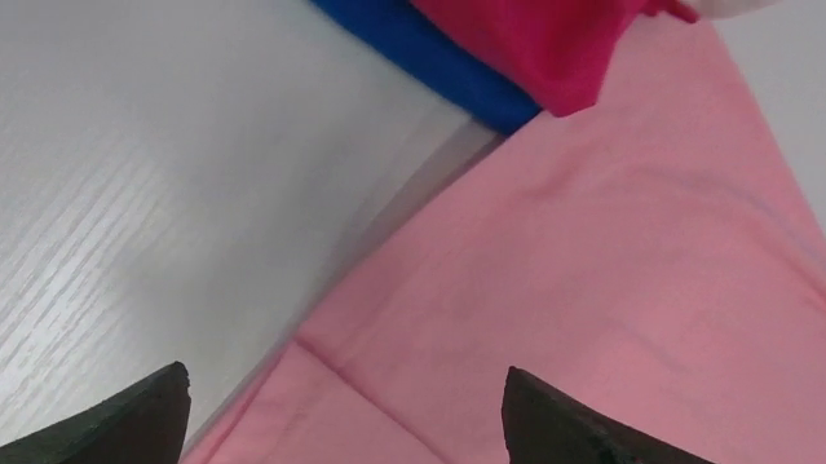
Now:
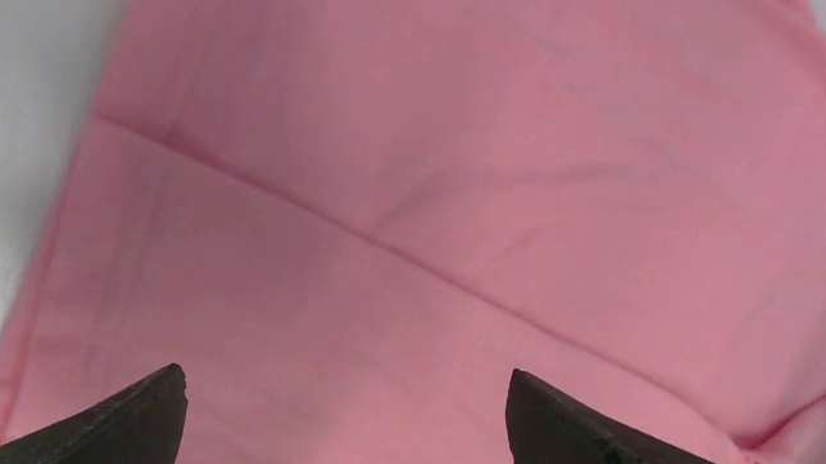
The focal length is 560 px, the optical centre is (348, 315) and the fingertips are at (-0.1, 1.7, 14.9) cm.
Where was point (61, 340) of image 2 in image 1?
out of view
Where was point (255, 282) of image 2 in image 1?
out of view
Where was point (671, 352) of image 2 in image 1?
out of view
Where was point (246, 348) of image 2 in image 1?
out of view
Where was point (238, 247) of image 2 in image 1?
out of view
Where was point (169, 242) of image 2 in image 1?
[316, 450]
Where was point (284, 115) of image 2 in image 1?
[436, 374]
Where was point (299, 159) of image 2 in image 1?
[437, 410]
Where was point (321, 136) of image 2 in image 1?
[460, 396]
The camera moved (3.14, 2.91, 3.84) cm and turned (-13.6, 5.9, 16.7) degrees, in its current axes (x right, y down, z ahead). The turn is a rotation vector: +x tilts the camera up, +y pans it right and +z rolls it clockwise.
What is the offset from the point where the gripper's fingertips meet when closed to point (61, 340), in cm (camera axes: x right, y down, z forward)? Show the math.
Same point in image 1: out of view, so can't triangulate
Estimated depth ≈ 17.6 cm
Right of the camera = (x - centre x) * depth / focal length = (61 - 348) * 17.6 / 560 = -9.0 cm
Down from the camera = (y - centre y) * depth / focal length = (340 - 315) * 17.6 / 560 = 0.8 cm
Offset = (right, down, depth) - fingertips = (-9.0, 0.8, 17.6) - (-0.1, 1.7, 14.9) = (-8.9, -0.9, 2.7) cm
Would closing now pinch that exact spot? no
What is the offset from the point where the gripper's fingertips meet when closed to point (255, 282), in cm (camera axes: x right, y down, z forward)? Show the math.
Same point in image 1: out of view, so can't triangulate
Estimated depth ≈ 19.6 cm
Right of the camera = (x - centre x) * depth / focal length = (255 - 348) * 19.6 / 560 = -3.3 cm
Down from the camera = (y - centre y) * depth / focal length = (282 - 315) * 19.6 / 560 = -1.2 cm
Offset = (right, down, depth) - fingertips = (-3.3, -1.2, 19.6) - (-0.1, 1.7, 14.9) = (-3.2, -2.9, 4.7) cm
Would closing now pinch that exact spot? no
